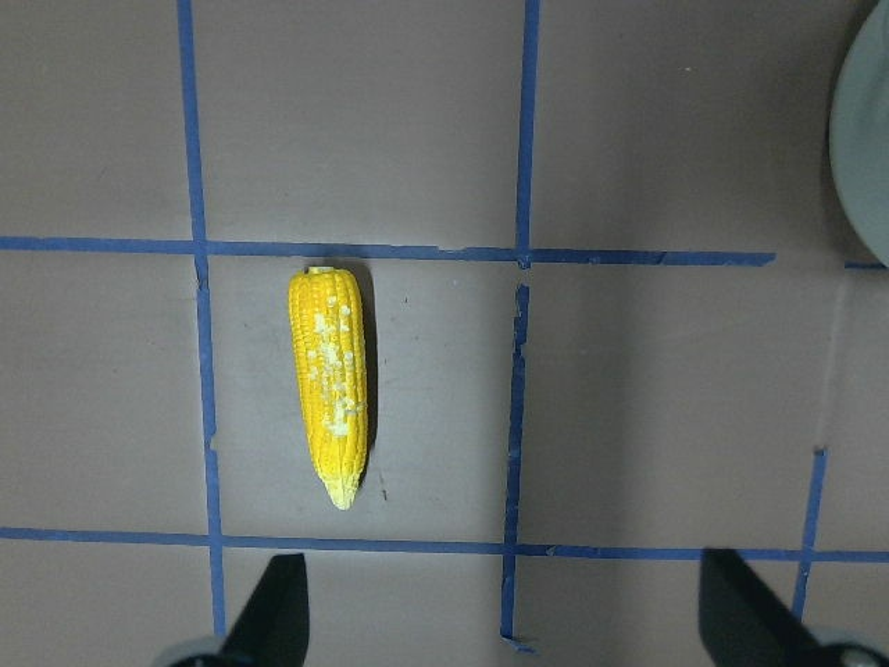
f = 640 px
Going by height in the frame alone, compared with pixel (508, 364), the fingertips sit lower.
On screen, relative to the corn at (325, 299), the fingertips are lower.
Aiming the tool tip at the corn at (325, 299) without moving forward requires 9.8 centimeters to the left and 5.1 centimeters up.
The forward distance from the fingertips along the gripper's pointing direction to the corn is 28.3 centimeters.
